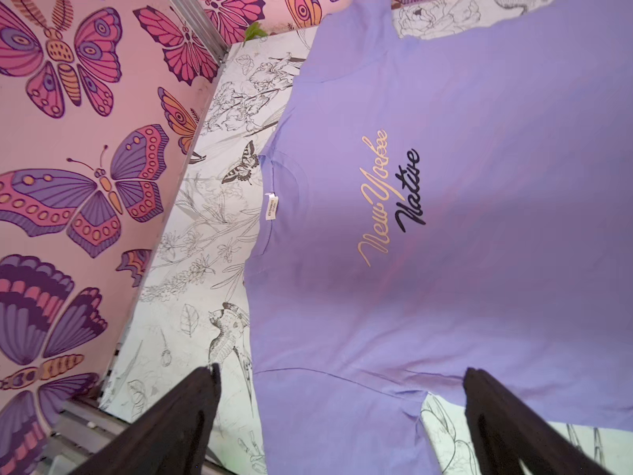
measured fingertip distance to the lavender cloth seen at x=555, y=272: 29.3 cm
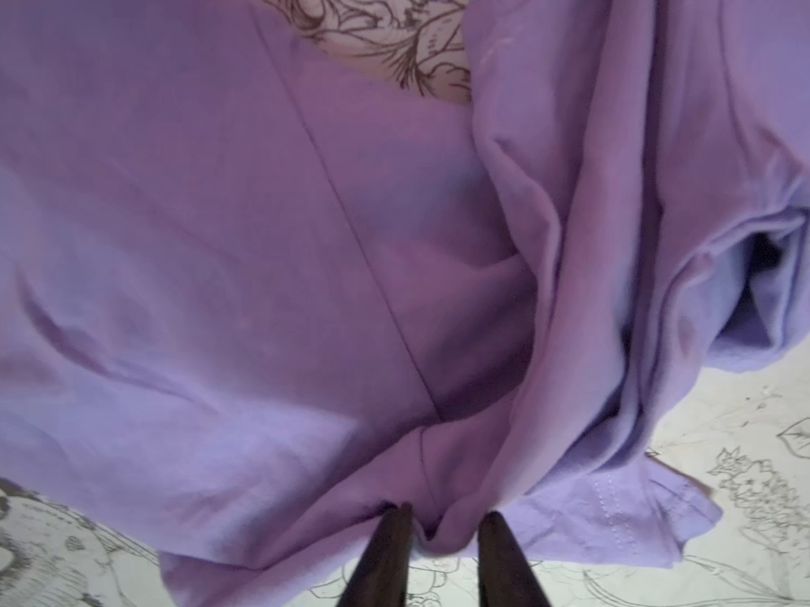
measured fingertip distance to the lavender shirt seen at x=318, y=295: 7.0 cm
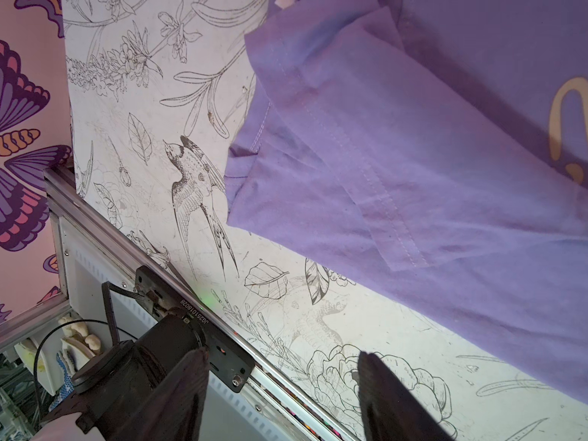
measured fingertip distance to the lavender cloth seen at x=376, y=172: 12.8 cm
